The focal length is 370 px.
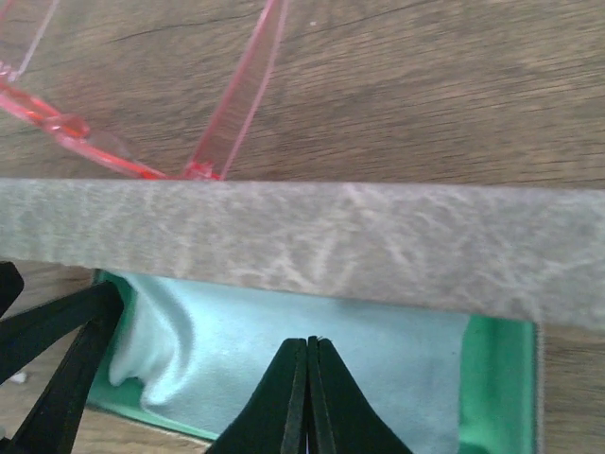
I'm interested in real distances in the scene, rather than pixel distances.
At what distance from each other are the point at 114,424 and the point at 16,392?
0.200ft

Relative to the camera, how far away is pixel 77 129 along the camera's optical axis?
194mm

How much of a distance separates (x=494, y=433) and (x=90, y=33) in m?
0.266

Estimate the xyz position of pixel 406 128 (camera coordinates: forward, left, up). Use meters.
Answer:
(0.140, -0.040, 0.037)

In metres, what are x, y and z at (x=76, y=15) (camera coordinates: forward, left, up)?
(0.213, 0.131, 0.123)

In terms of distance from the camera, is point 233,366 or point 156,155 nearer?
point 233,366

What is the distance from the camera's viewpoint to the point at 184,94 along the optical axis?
0.177 metres

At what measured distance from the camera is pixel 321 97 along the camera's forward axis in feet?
0.503

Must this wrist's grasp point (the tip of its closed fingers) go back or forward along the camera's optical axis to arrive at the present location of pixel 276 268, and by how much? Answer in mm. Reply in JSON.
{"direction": "back", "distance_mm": 39}

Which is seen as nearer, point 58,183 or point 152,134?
point 58,183

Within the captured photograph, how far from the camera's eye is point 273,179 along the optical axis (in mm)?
153

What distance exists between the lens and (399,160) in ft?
0.454

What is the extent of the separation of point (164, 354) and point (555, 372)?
13.4 cm

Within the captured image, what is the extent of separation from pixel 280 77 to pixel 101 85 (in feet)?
0.342

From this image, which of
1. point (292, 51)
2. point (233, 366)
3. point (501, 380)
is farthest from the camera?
point (292, 51)

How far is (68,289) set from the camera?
0.177m

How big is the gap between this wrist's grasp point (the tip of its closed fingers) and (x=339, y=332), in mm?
33

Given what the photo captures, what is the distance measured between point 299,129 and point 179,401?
0.118 metres

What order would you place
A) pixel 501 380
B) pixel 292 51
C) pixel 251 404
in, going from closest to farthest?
pixel 251 404, pixel 501 380, pixel 292 51

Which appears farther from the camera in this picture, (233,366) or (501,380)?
(233,366)

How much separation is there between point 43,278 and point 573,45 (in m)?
0.248

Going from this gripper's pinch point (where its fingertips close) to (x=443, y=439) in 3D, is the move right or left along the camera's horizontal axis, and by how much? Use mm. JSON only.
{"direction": "right", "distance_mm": 44}

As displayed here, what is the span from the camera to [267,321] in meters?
0.132

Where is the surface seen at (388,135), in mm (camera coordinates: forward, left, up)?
(141, -34, 35)

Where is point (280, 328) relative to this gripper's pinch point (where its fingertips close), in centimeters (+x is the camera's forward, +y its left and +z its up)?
(3.5, 0.9, -0.2)

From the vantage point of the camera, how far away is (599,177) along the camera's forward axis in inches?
4.60

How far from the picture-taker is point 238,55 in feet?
0.560
